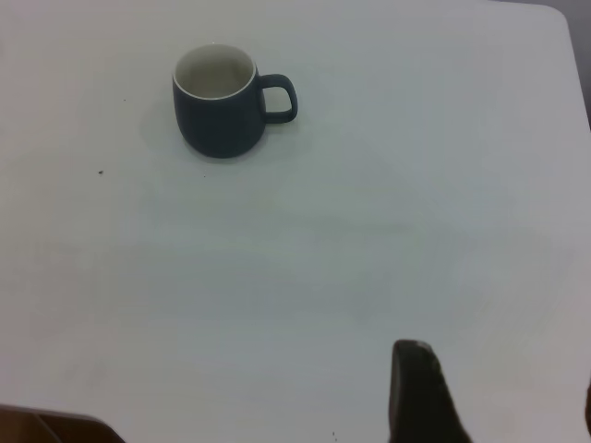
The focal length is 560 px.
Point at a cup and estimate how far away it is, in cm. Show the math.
Location: (218, 85)
Endpoints: (195, 49), (258, 139)
Size in pixels = √((258 - 195)² + (139 - 49)²) = 110 px
Physical size ≈ 10.9 cm
Depth = focal length · physical size / size in pixels = 560 · 10.9 / 110 = 55.5 cm
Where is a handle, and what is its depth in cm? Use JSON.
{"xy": [273, 80], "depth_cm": 58.2}
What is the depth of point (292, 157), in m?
0.60
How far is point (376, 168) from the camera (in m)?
0.59
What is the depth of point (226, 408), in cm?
45.9
